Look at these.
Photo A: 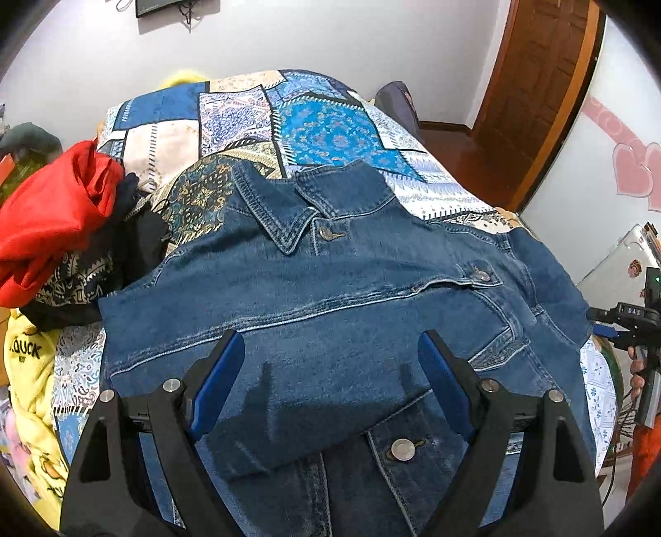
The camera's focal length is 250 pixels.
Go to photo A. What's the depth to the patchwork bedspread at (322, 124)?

Its depth is about 436 millimetres.

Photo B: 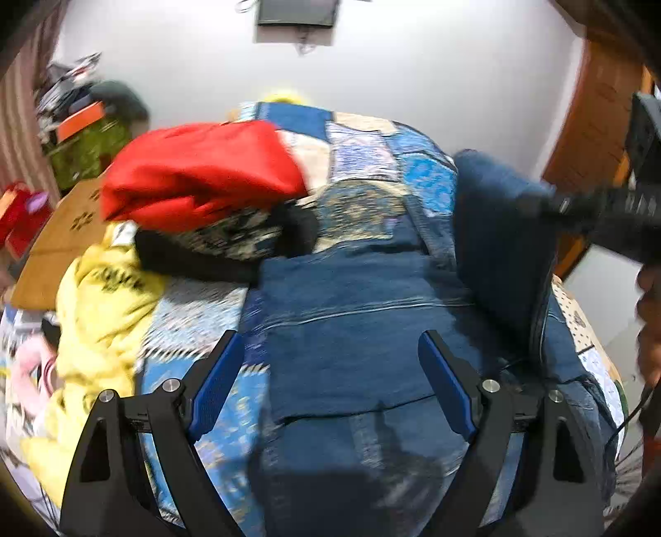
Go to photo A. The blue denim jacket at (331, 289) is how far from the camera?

That's 207 millimetres.

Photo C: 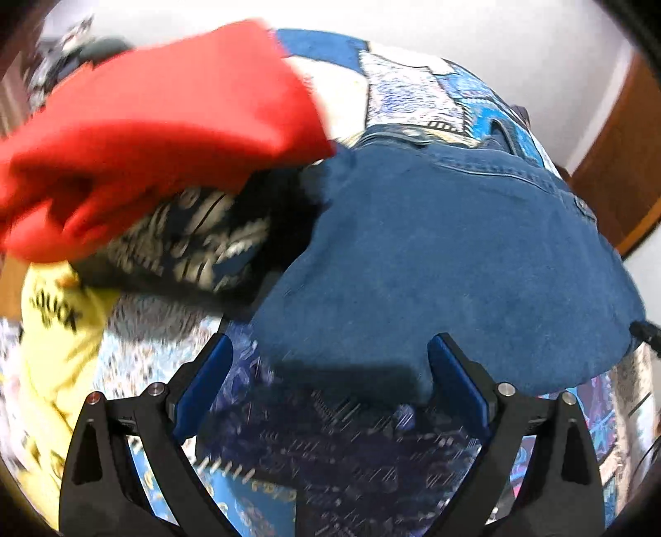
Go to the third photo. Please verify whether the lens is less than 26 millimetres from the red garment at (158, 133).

No

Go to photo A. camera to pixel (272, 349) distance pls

Looks like 165 millimetres.

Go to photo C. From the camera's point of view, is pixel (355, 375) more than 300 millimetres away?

No

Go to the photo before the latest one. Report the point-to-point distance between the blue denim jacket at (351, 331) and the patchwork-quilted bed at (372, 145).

About 565 millimetres apart.

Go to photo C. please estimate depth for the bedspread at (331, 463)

Around 110 millimetres.

